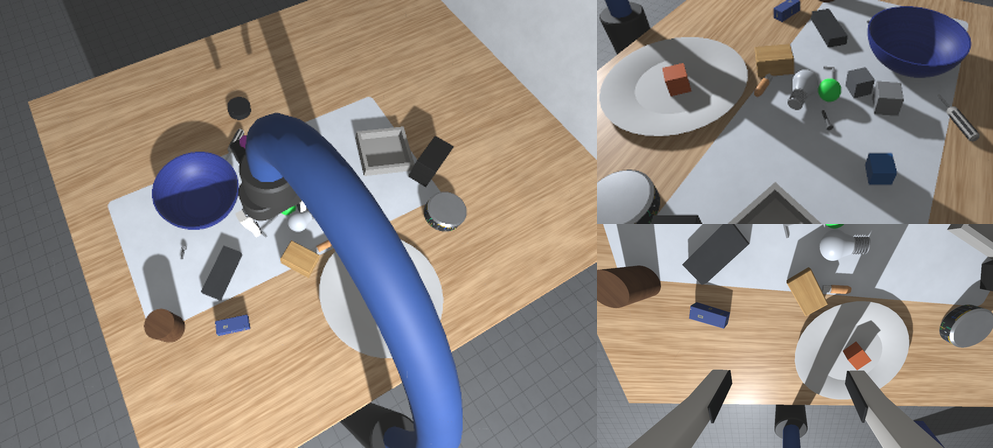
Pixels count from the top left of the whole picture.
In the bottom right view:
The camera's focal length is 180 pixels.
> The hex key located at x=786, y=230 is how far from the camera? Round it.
about 29 cm
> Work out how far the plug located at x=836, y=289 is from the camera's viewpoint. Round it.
about 32 cm
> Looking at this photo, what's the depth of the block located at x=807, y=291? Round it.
about 30 cm
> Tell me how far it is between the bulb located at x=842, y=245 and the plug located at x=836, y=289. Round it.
about 8 cm
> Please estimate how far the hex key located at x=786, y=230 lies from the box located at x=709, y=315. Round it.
about 20 cm
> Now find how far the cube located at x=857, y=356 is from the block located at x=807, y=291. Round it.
about 17 cm
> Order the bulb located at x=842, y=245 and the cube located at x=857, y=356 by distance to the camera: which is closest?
the bulb
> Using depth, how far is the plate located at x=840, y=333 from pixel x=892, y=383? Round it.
about 21 cm
